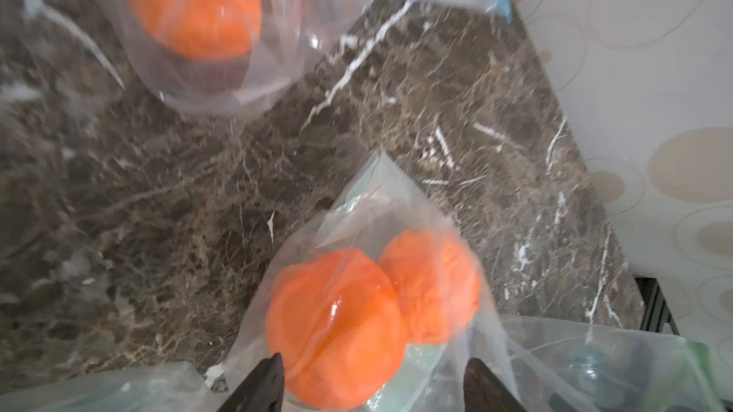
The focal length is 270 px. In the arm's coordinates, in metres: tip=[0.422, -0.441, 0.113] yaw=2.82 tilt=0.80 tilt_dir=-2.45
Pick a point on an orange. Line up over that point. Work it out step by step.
Orange: at (334, 328)
Where the gripper would land: (337, 350)
Offset right in the picture ≈ -0.001 m
Offset up in the picture ≈ 0.008 m
Picture right, in the arm's axes = (cos(yaw), sin(yaw)) = (cos(2.82), sin(2.82)) = (-0.949, 0.316)
Picture up, in the arm's axes = (-sin(yaw), cos(yaw)) = (-0.316, -0.949)
Move = offset right · picture right + offset up · picture up = -0.001 · (-0.949, 0.316) + 0.008 · (-0.316, -0.949) = (-0.002, -0.008) m
New position = tip + move = (0.422, -0.441) + (-0.002, -0.008) = (0.420, -0.449) m
Distance to move = √((-0.002)² + (-0.008)²) = 0.008 m
Lined up already (within 0.02 m)? 0.008 < 0.02, so yes
